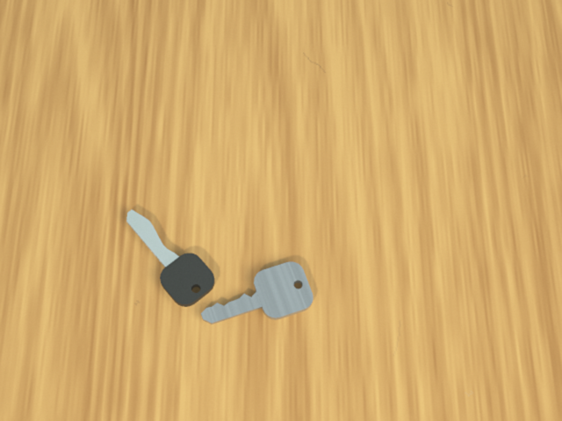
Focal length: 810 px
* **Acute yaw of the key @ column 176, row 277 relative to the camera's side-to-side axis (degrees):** 49°
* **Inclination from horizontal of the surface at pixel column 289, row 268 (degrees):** 0°
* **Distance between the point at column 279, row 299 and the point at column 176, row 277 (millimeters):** 46 mm
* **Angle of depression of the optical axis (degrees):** 66°
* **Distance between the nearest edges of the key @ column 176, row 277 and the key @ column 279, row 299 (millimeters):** 5 mm
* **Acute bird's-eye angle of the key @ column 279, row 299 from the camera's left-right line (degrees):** 20°
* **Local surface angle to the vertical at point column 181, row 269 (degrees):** 90°
